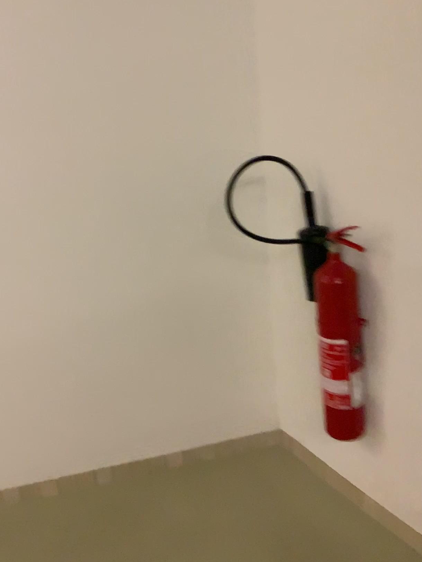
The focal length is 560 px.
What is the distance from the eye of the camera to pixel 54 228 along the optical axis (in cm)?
204

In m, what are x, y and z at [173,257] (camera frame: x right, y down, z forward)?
(-0.15, -0.09, 2.18)

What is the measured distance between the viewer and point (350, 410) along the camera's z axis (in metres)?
1.83

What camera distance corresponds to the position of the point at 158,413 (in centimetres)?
235

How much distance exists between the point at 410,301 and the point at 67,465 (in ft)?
4.90

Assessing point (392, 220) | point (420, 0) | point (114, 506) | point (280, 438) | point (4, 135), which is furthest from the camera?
point (280, 438)

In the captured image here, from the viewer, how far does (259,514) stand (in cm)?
209

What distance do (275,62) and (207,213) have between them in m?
0.61

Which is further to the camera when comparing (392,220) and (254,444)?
(254,444)

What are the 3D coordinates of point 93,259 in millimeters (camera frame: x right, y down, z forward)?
(-447, -81, 2106)

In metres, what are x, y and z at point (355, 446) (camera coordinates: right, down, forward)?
(0.53, 0.60, 2.05)

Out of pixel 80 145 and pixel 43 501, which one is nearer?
pixel 80 145

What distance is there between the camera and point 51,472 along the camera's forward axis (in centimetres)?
227

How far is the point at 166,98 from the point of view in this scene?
2013 millimetres

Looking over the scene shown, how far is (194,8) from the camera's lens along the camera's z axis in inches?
77.2

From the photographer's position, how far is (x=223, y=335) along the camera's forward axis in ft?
7.62

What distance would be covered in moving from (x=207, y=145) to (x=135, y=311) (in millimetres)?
708

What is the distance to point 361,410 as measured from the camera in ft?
6.15

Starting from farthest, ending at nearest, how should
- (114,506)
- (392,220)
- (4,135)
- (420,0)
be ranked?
(114,506)
(4,135)
(392,220)
(420,0)

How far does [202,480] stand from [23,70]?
1.71 meters

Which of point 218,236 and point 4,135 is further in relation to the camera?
point 218,236

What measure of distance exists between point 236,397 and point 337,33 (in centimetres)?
149

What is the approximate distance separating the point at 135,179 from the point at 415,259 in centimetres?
104
